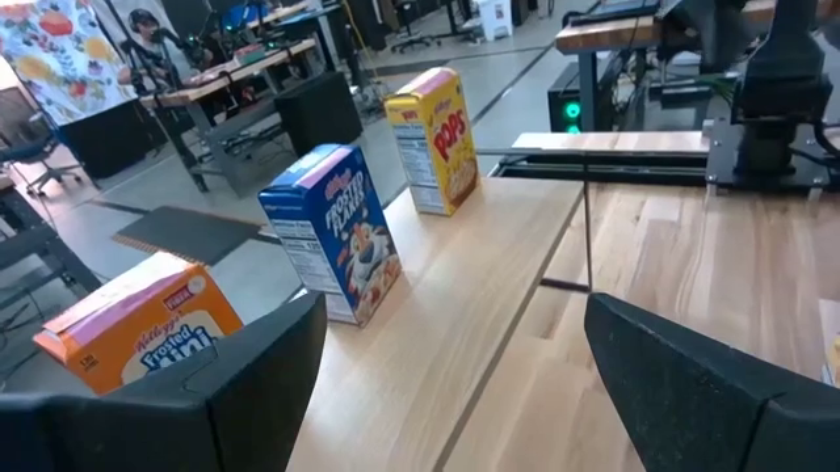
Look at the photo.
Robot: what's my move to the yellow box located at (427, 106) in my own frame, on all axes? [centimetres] Measured from the fingertips in the gripper frame, the yellow box located at (427, 106) lies 0.7 cm left, 3.7 cm up and 29.5 cm forward.
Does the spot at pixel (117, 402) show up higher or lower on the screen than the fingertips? The spot at pixel (117, 402) is lower in the 2D image.
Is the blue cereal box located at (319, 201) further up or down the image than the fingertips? The blue cereal box located at (319, 201) is further up in the image.
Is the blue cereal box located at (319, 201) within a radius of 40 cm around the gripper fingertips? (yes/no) Yes.
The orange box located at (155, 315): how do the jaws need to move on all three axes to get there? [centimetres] Along the gripper's own axes, the orange box located at (155, 315) is offset from the fingertips by 14.4 cm left, 5.3 cm down and 8.9 cm forward.
